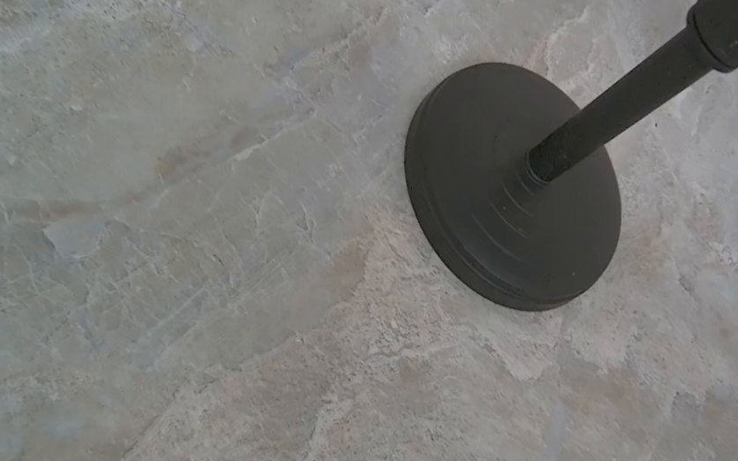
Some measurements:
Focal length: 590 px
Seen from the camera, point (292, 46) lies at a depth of 25.5 centimeters.
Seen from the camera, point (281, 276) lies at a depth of 22.0 centimeters.
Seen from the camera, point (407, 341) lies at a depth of 23.0 centimeters.
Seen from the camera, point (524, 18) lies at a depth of 31.7 centimeters.
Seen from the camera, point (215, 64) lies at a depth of 23.8 centimeters.
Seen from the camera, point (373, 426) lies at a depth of 21.4 centimeters.
